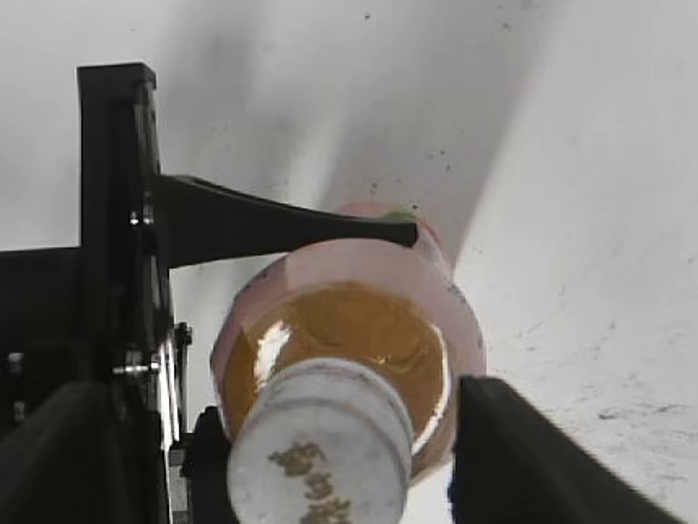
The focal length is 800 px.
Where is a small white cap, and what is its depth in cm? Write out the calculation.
Position in the image: (319, 469)
Edges: (244, 424), (404, 504)
Size in the image = sqrt((404 - 244)^2 + (504 - 424)^2) = 179 px
True size: about 2.9 cm
Depth = focal length * true size / size in the image = 800 * 2.9 / 179 = 13.0 cm
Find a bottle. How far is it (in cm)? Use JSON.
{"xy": [326, 404], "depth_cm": 13.1}
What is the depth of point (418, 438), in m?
0.163
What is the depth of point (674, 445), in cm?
33.5
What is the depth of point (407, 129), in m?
0.331
